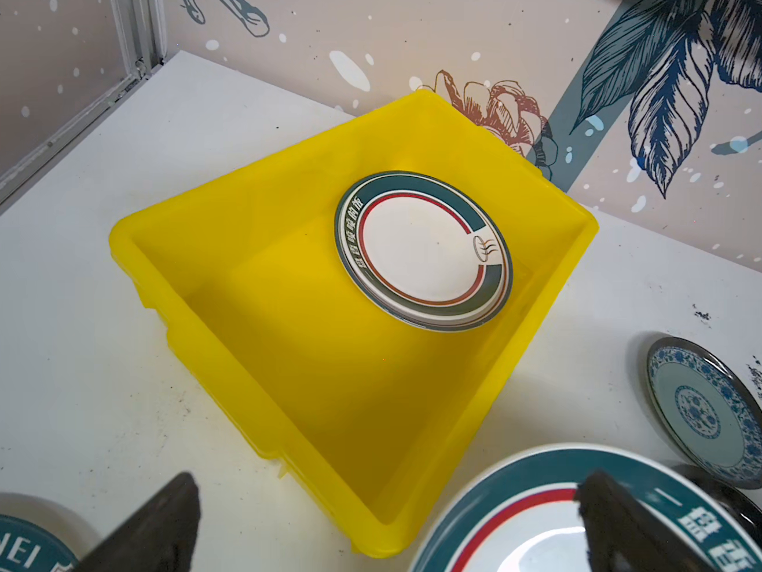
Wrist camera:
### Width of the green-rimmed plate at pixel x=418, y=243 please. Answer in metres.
0.194

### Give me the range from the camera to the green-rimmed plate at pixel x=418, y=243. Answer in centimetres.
42.4

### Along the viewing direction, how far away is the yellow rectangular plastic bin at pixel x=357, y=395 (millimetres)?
325

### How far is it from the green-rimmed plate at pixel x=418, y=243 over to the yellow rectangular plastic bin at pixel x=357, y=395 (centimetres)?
17.0

